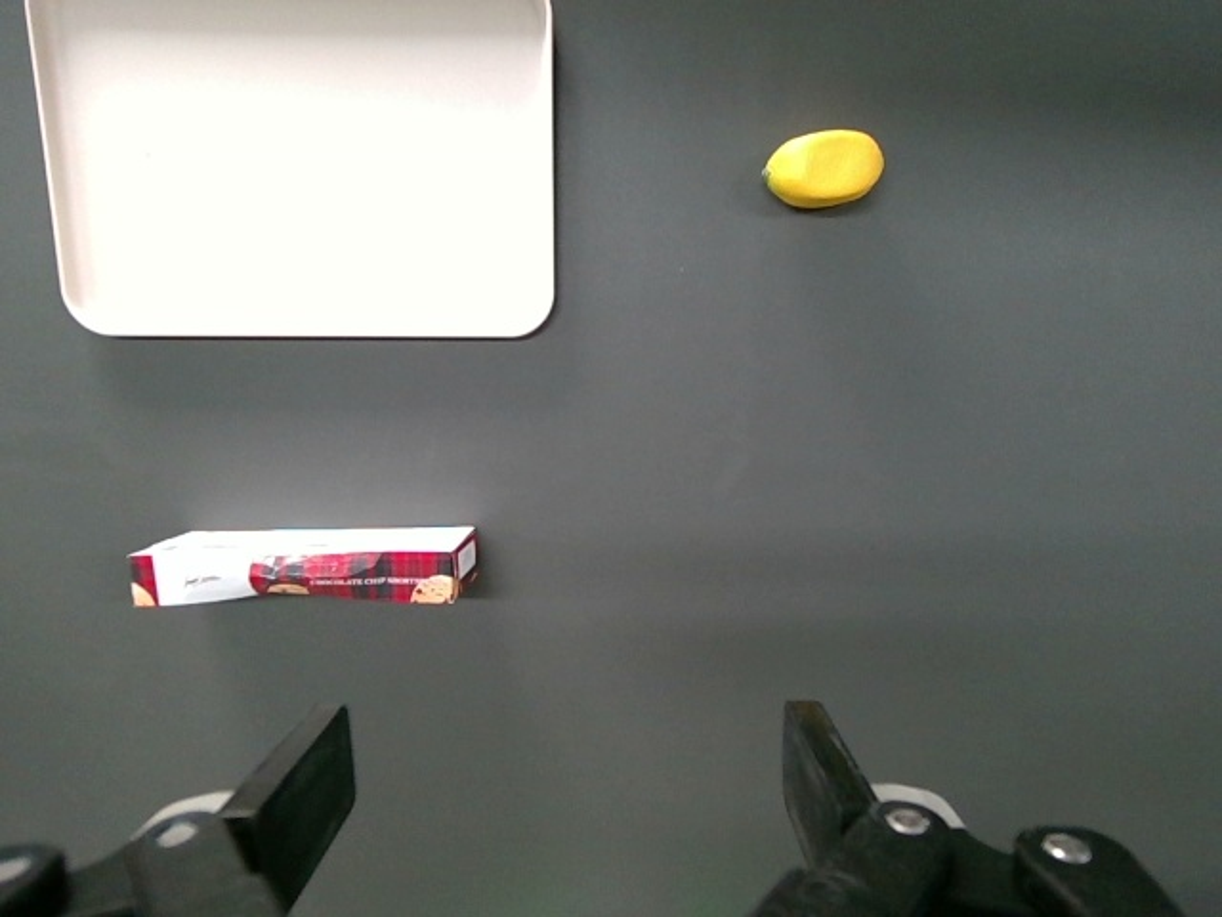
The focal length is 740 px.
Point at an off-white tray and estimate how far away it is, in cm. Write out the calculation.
Location: (306, 318)
Edge pixels: (46, 169), (554, 169)
Span in the image = 554 - 46 = 508 px
Real span: about 37.6 cm
Distance = focal length * real span / span in the image = 740 * 37.6 / 508 = 54.8 cm
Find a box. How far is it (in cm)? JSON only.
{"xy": [306, 568], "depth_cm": 53.1}
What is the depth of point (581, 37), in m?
0.548
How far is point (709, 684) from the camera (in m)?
0.635
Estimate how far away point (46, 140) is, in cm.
54.4
